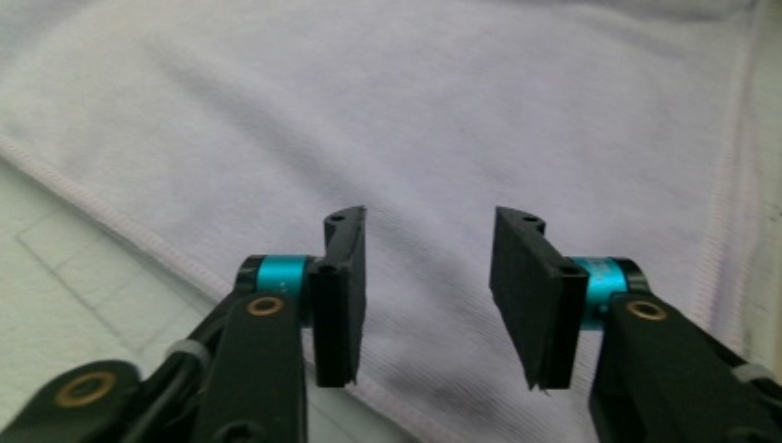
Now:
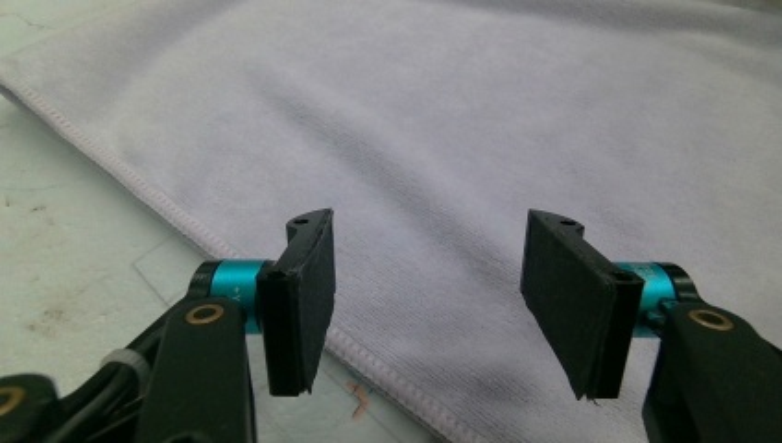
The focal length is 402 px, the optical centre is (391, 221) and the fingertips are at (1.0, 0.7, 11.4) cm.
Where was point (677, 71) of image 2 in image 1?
[565, 39]
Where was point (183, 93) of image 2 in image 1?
[77, 67]
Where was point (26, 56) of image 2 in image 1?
out of view
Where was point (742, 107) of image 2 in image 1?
[618, 71]
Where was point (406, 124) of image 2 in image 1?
[305, 92]
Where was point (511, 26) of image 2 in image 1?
[416, 2]
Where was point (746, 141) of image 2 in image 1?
[618, 100]
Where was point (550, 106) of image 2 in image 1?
[446, 72]
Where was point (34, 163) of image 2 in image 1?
out of view
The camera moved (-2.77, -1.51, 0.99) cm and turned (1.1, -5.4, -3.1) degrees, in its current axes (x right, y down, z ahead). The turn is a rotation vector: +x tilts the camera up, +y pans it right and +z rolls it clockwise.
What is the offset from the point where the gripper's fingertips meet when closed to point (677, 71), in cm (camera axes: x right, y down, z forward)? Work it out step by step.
Match in image 1: (565, 39)
Lens distortion: small
With the camera's turn undone = (565, 39) rotated by (-1.1, 5.4, 3.1) degrees = (620, 51)
Shift in x = 620 - 677 = -57 px
Pixels from centre = 620 - 391 = 229 px
Depth = (focal length * move right - pixels from centre * move ahead) / shift = (402 * (-2.77) - 229 * 0.99) / (-57) = (-1113.54 - 226.71) / (-57) = -1340.25 / (-57) = 23.5 cm
Right of the camera: about 17.0 cm
Down from the camera: about -8.9 cm
From the fingertips = (right, down, depth) - fingertips = (17.0, -8.9, 23.5) - (1.0, 0.7, 11.4) = (16.0, -9.6, 12.1) cm
If I closed now, would that point be between the fingertips? no
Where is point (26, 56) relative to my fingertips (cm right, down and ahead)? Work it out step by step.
Match in image 1: out of view, so can't triangulate
Depth: about 21.0 cm
Right of the camera: about -19.2 cm
Down from the camera: about -8.7 cm
From the fingertips = (right, down, depth) - fingertips = (-19.2, -8.7, 21.0) - (1.0, 0.7, 11.4) = (-20.2, -9.4, 9.6) cm
If I closed now, would that point be between the fingertips? no
